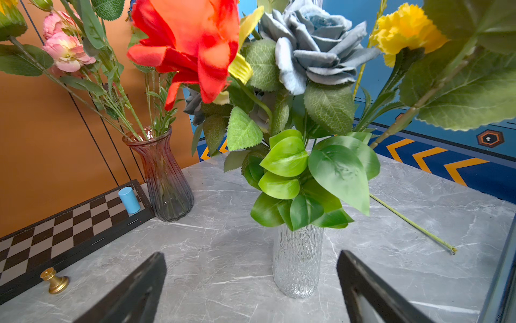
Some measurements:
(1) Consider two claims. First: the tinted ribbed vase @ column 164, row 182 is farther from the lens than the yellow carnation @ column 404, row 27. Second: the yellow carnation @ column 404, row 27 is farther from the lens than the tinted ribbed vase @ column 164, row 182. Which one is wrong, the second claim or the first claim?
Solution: The second claim.
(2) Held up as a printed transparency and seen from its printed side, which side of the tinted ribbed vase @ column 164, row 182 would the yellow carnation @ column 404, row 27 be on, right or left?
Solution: Right.
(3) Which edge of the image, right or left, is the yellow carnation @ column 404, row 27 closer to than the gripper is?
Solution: Right.
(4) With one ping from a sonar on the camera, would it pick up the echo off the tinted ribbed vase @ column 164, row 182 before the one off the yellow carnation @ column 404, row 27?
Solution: No.
